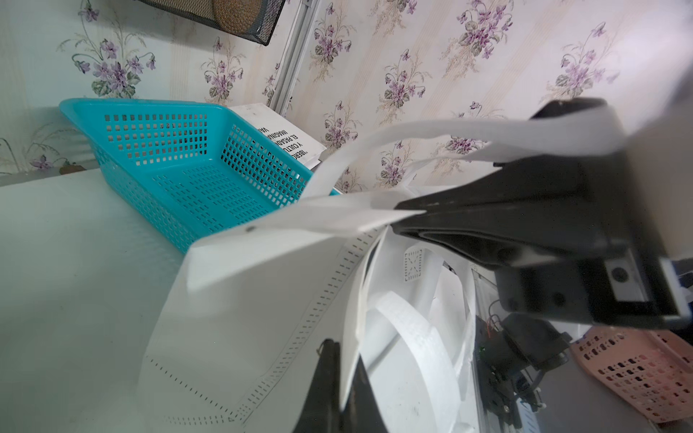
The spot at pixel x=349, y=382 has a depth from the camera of 7 cm.
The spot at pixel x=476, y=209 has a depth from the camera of 11 cm.
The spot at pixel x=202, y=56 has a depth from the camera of 50 cm.
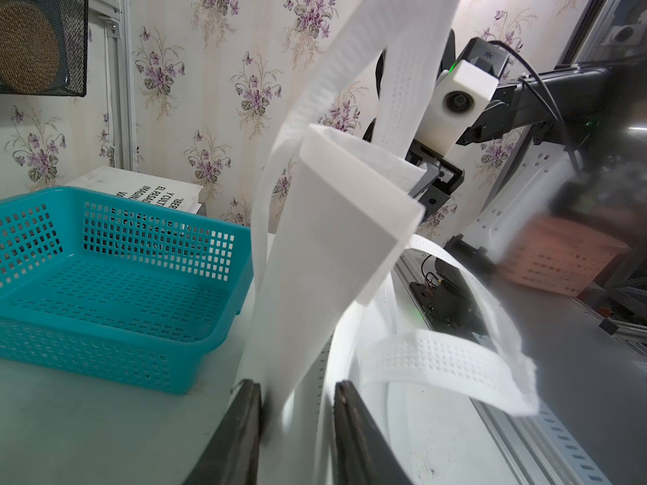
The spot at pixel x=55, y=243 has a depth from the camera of 40 cm.
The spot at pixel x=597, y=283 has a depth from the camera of 85 cm.
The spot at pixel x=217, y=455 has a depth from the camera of 6 cm.
